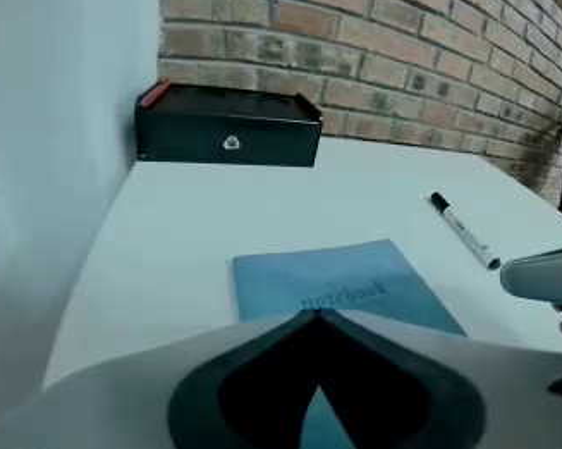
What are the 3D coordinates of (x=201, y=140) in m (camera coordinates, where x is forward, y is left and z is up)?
(0.313, 0.102, 0.104)

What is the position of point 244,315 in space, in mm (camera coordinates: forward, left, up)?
(170, 24, -60)

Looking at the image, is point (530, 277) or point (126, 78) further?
point (126, 78)

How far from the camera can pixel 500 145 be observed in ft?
2.022

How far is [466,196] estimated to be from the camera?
1.226 feet

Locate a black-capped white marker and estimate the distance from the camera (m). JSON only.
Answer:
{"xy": [463, 231], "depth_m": 0.280}

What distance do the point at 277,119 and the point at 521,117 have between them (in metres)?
0.815

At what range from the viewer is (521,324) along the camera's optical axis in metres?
0.180

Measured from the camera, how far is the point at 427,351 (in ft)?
0.218

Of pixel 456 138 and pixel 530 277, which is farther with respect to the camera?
pixel 456 138

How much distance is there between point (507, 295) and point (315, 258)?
0.674ft

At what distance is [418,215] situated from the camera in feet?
1.010

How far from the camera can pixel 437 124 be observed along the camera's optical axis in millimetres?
528

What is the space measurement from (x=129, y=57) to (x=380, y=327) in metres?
0.381

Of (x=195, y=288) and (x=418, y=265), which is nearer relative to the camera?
(x=195, y=288)

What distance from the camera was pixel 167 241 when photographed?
221 mm

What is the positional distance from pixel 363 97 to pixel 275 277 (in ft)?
1.396

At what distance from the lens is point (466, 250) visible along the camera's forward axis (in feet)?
0.854
